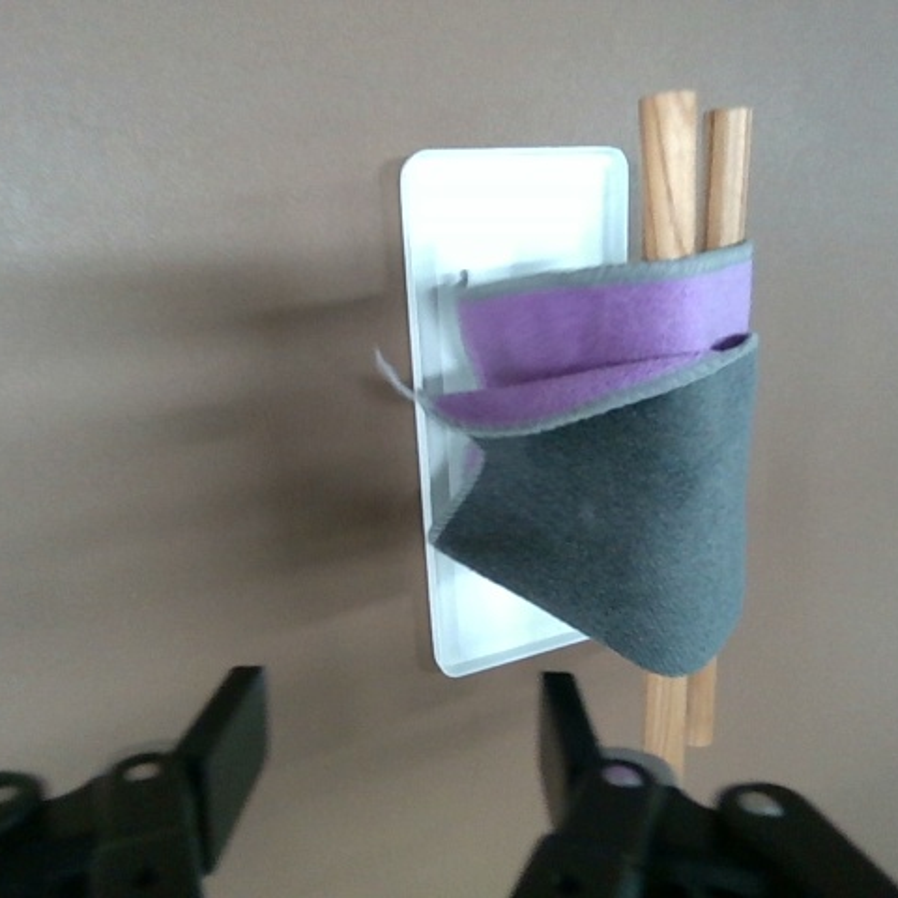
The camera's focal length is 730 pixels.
[request] What is the remaining forward travel for the fingers to reach the white plate at pixel (x=487, y=214), in mm?
[reply] About 158 millimeters
[request] Looking at the image, is the white plate at pixel (x=487, y=214) situated on the gripper's left or right?
[reply] Right
